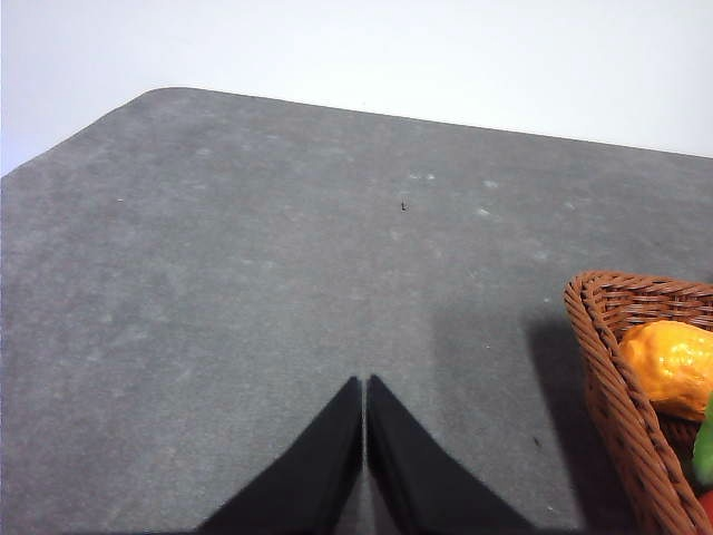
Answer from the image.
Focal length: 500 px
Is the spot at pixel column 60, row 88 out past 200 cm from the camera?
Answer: no
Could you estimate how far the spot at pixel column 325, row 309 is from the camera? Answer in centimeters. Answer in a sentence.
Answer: From where the picture was taken, the spot at pixel column 325, row 309 is about 34.0 cm away.
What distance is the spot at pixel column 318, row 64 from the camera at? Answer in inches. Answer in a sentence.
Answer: The spot at pixel column 318, row 64 has a depth from the camera of 26.9 in.
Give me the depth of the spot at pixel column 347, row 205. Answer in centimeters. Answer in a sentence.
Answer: The distance between the lens and the spot at pixel column 347, row 205 is 47.0 cm.
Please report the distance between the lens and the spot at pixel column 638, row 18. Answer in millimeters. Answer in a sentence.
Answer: The spot at pixel column 638, row 18 is at a depth of 637 mm.
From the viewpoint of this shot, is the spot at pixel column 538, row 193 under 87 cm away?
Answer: yes
